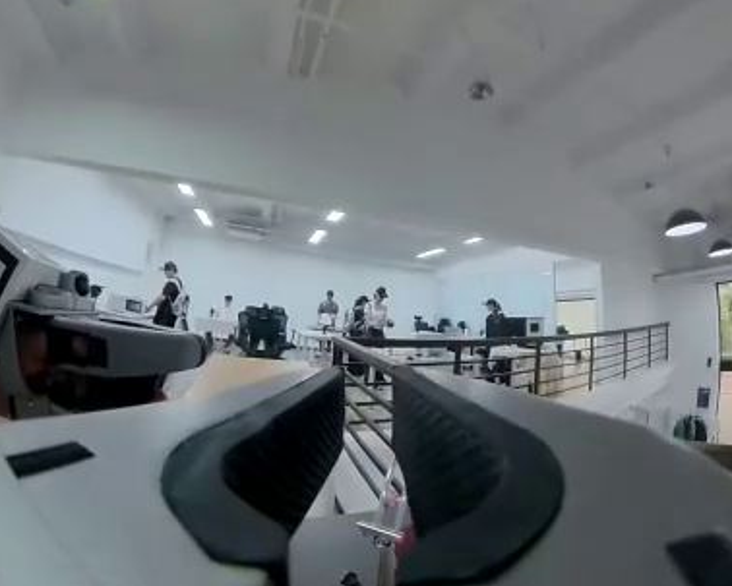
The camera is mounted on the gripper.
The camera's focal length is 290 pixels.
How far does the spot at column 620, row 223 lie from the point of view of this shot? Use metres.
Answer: 4.322 metres
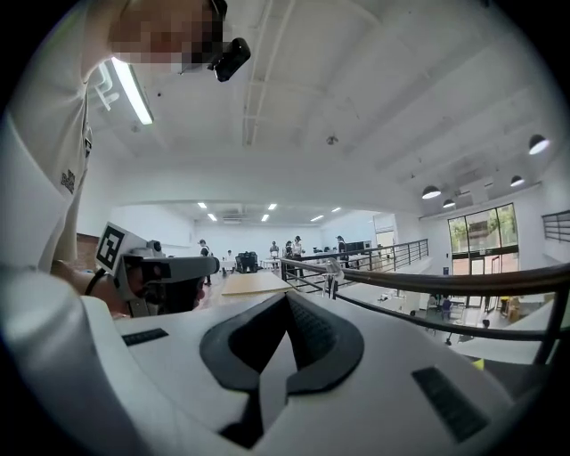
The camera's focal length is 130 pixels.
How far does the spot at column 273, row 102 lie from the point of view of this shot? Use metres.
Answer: 1.903 metres
